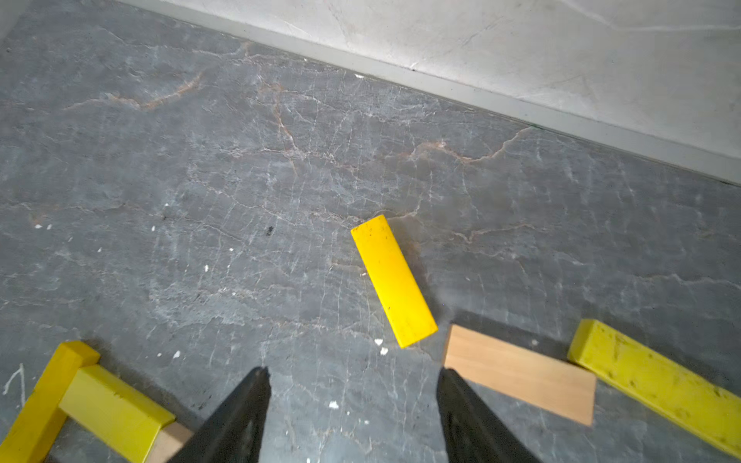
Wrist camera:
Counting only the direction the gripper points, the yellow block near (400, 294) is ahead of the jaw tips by 90 mm.
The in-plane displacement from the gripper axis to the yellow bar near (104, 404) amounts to 196 mm to the left and 113 mm down.
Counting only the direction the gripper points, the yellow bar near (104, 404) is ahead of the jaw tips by 59 mm.
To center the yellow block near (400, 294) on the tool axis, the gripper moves 30 mm to the right and 37 mm down.
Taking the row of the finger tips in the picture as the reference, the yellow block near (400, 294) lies above it.
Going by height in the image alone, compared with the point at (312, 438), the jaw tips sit higher.
